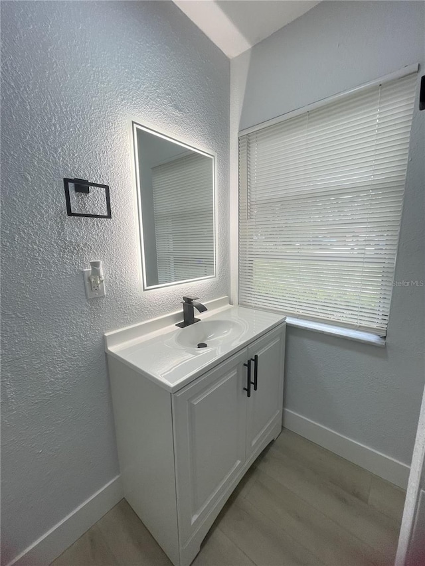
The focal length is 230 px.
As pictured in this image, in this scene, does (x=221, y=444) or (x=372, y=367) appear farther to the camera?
(x=372, y=367)

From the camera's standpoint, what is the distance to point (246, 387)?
3.77 ft

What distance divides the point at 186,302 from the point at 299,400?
103cm

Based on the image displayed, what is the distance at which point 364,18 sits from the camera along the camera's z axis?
1.10 metres

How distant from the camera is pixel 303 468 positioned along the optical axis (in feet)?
4.45

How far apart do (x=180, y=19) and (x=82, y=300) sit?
60.9 inches

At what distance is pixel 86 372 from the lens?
102 cm

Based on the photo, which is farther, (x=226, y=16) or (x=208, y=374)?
(x=226, y=16)

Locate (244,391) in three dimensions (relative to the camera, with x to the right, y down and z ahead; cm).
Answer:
(16, 54, 114)

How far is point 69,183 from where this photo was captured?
897mm

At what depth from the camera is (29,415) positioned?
88 cm

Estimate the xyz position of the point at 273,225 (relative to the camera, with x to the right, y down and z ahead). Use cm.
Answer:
(41, -38, 153)

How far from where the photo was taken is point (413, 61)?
101 cm

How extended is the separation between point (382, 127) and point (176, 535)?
78.9 inches

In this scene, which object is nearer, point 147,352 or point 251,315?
point 147,352

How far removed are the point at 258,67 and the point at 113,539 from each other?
2.67m

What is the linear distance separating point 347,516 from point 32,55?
232cm

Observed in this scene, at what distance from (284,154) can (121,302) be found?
1.30m

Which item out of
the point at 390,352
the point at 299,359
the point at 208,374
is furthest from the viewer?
the point at 299,359

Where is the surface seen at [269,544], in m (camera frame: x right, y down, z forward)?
(0.25, 1.16, 1.02)

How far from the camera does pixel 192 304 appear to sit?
1.27 metres

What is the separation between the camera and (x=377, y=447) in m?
1.30

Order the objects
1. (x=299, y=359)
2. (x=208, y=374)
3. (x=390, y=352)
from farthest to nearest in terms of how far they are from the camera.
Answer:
(x=299, y=359) > (x=390, y=352) > (x=208, y=374)
